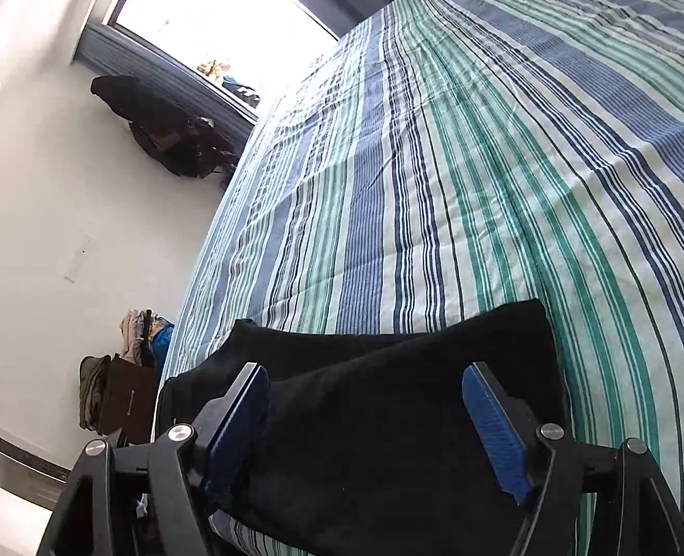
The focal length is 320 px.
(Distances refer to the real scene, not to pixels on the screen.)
For the log: distance between the spot at pixel x=283, y=197 and the spot at pixel x=378, y=401?
=> It comes to 19.2 inches.
Q: distance between the spot at pixel x=280, y=121 and the spot at pixel x=317, y=349?
=> 39.2 inches
At what distance from the camera does the spot at pixel x=209, y=150 appear?
=> Somewhere near 87.1 inches.
In this photo, does the spot at pixel x=283, y=197 lie less than 55 inches from the point the shot was taken from?
=> Yes
Checking: how far is the spot at pixel x=508, y=174 from the spot at pixel x=198, y=202?
=> Approximately 102.5 inches.
Work out whether the spot at pixel x=508, y=174 or the spot at pixel x=280, y=121 is the more distant one.
=> It's the spot at pixel x=280, y=121.
How far does the spot at pixel x=378, y=401 lie from the point of view of this shot?
=> The depth is 8.5 inches.
camera to the spot at pixel x=317, y=349 distance pls
=> Depth: 11.4 inches.
